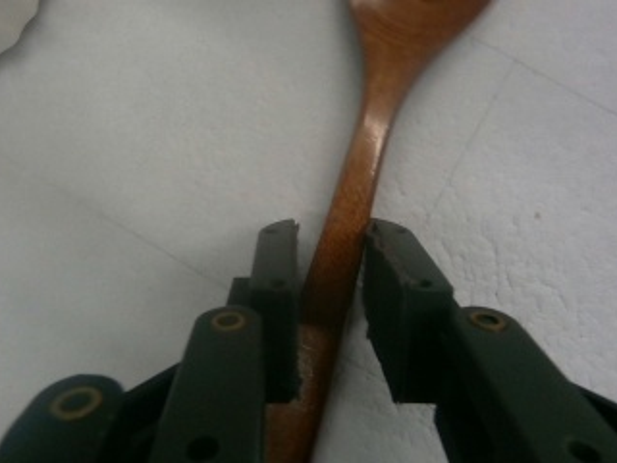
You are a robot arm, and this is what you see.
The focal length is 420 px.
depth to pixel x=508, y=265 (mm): 113
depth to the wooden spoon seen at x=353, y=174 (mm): 107
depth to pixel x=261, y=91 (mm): 114
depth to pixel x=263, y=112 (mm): 114
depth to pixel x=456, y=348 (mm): 66
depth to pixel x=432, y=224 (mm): 114
